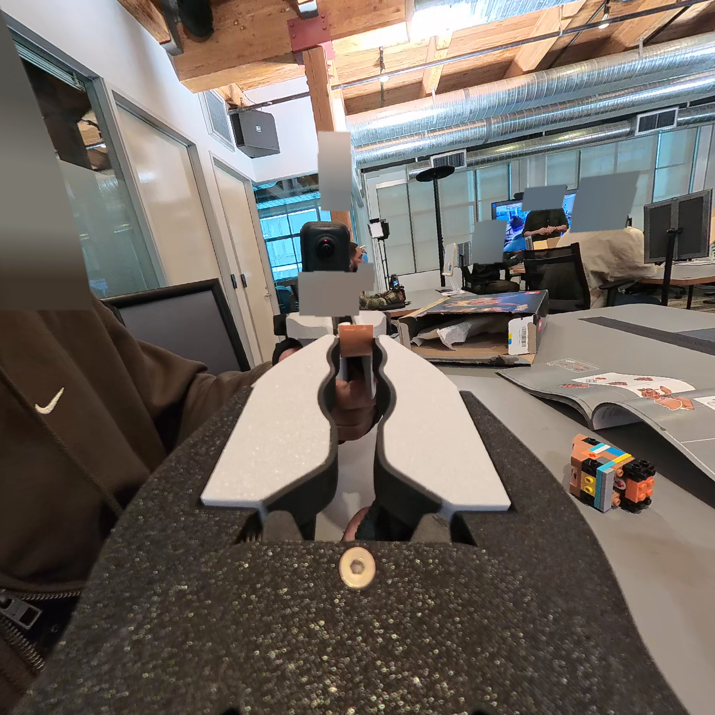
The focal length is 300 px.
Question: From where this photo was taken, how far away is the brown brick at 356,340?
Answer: 0.13 m.

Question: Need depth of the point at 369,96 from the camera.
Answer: 4.45 m.

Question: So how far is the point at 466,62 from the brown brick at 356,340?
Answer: 5.47 m.

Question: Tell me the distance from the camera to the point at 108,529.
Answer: 0.24 m.

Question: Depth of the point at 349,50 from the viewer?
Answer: 2.65 m.

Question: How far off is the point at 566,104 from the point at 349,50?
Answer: 3.57 m.

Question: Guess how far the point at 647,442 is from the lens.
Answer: 0.27 m.

